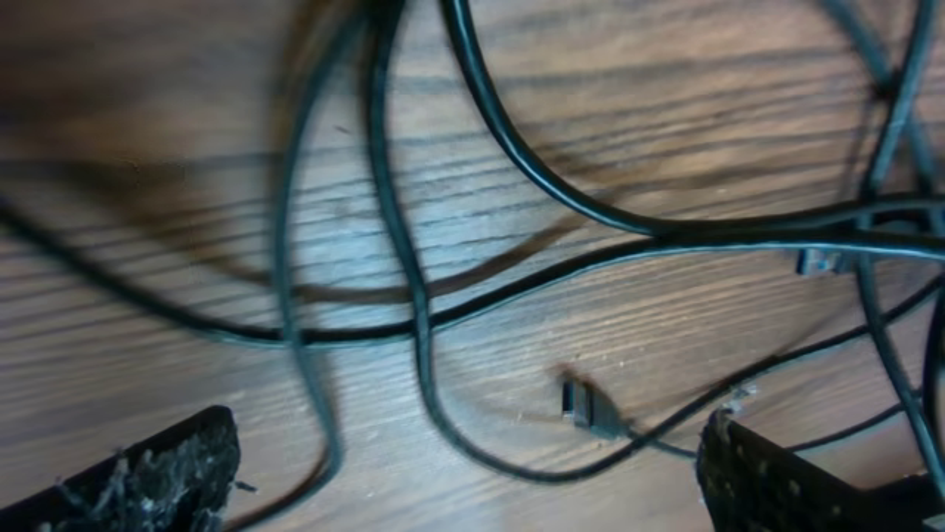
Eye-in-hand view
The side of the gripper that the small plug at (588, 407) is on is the right.
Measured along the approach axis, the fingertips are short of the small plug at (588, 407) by 7.4 centimeters.
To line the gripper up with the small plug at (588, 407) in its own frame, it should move 4.5 centimeters right and 6.0 centimeters down.
